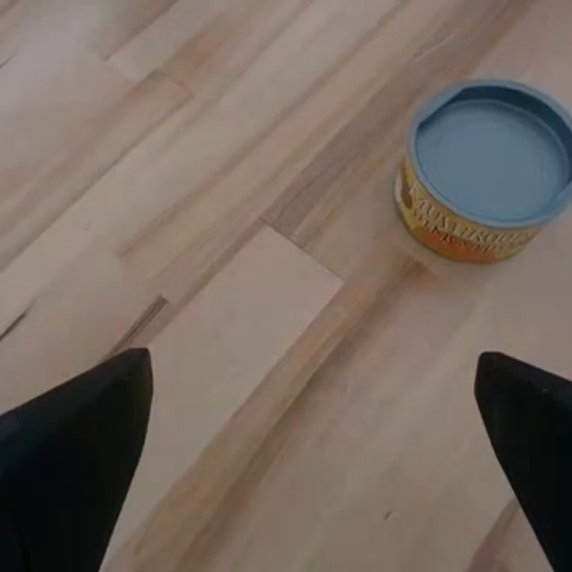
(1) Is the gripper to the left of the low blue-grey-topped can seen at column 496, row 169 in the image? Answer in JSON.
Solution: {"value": true}
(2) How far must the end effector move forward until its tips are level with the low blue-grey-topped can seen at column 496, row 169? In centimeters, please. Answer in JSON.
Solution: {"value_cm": 10.0}
